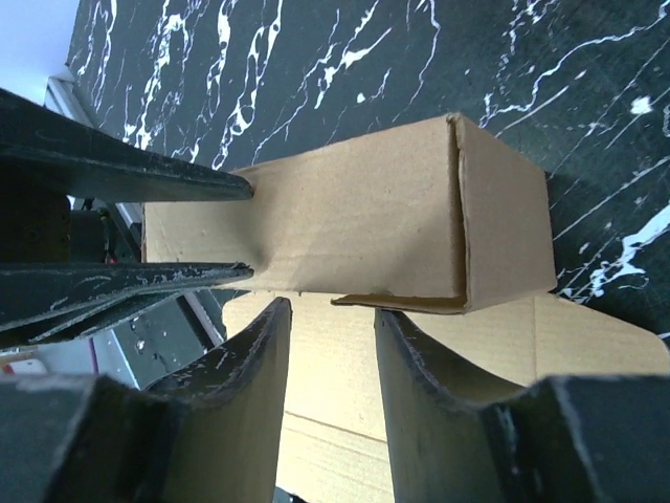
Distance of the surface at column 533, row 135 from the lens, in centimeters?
Around 17.9 cm.
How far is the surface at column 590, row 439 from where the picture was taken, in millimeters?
Depth: 31 mm.
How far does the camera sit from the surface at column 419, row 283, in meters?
Depth: 0.116 m.
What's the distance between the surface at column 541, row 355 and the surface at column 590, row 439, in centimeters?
About 16.5 cm.
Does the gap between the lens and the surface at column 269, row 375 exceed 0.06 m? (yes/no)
Yes
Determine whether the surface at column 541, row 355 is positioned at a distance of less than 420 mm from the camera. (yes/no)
Yes
